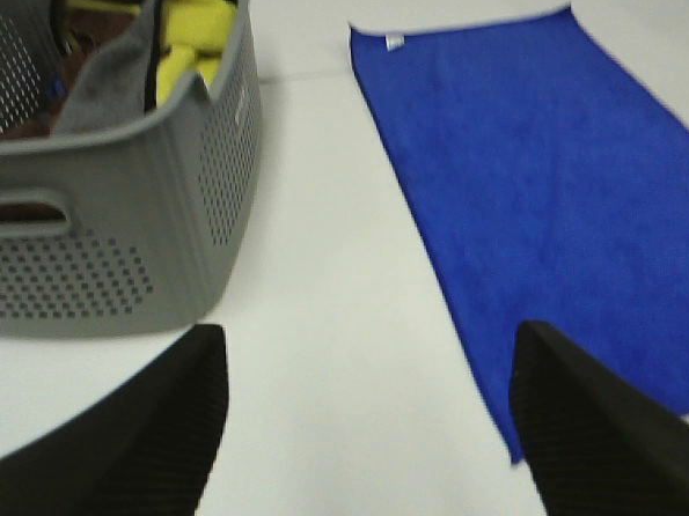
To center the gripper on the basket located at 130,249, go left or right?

Left for the basket located at 130,249.

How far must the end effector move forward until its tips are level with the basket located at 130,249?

Close to 25.5 centimeters.

